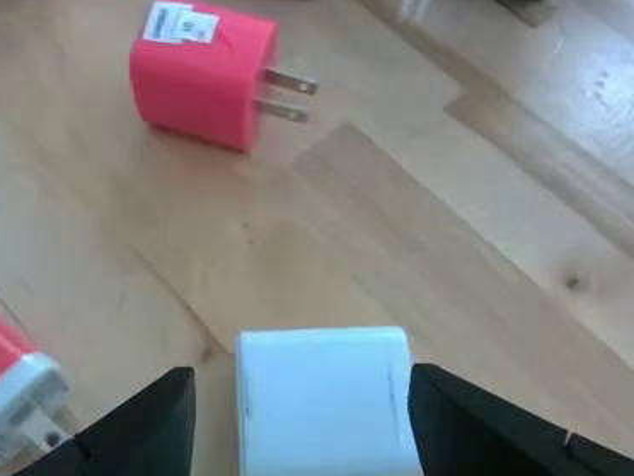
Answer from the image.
**Question:** What is the depth gap between the gripper fingertips and the white block, along the approach direction only? No need to be exact. Answer in a sentence.
**Answer:** Moving straight along its axis, the tool tip reaches the level of the white block after 3 cm.

**Question:** Project the fingertip-to-red charger at (203, 57) vector onto the approach axis: how long is it? No need to be exact. Answer in a sentence.
**Answer:** The approach-axis offset between the TCP and the red charger at (203, 57) is 8 cm.

**Question:** Is the robot's tool lined up with the red charger at (203, 57), allowing 3 cm of error? Yes or no?
**Answer:** No

